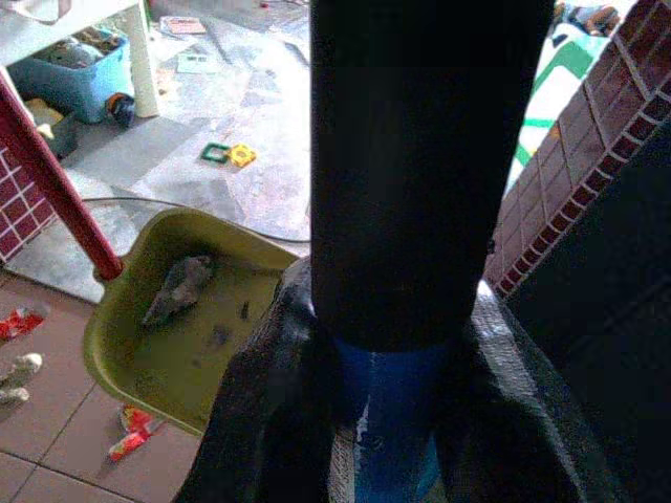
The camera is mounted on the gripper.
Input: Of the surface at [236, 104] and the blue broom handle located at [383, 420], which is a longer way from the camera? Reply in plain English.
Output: For the surface at [236, 104] versus the blue broom handle located at [383, 420], the deeper object is the surface at [236, 104].
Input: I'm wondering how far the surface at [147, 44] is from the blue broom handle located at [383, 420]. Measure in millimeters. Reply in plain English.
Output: The vector from the blue broom handle located at [383, 420] to the surface at [147, 44] has a length of 1335 mm.
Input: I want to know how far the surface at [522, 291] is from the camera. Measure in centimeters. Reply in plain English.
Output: From where the picture was taken, the surface at [522, 291] is about 55.1 cm away.
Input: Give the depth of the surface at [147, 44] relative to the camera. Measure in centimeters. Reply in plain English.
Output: From the lens, the surface at [147, 44] is about 115.0 cm away.
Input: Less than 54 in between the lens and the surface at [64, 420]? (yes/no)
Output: yes
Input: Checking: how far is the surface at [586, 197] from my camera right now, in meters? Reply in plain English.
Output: Relative to the camera, the surface at [586, 197] sits at a depth of 0.427 m.
